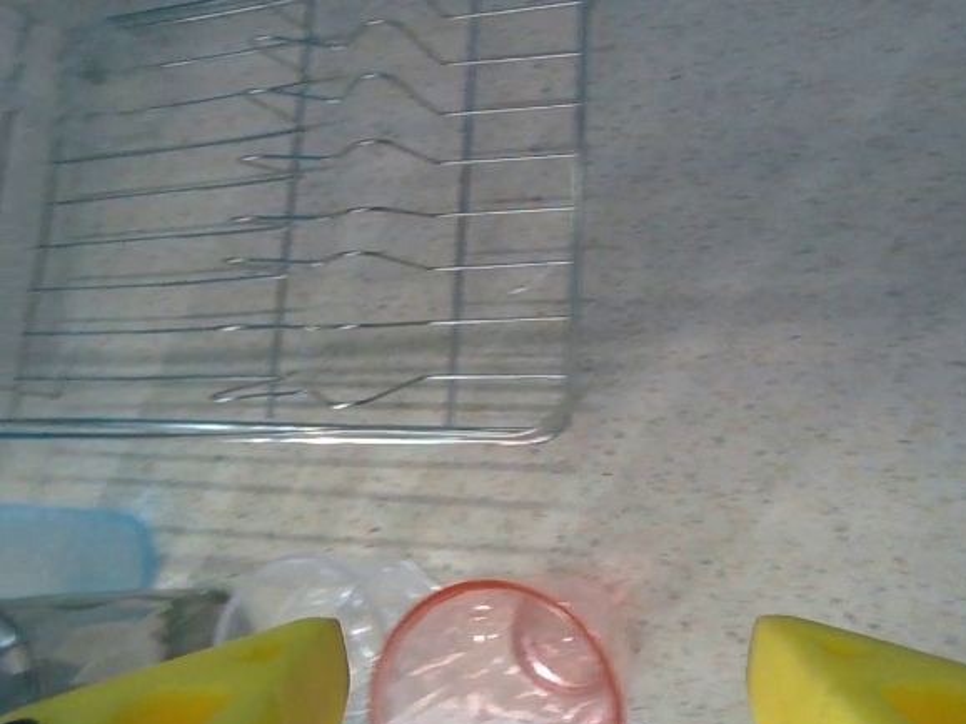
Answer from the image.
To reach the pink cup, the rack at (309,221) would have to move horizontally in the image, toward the right.
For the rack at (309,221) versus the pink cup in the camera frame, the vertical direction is up.
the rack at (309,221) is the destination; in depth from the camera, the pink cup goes farther
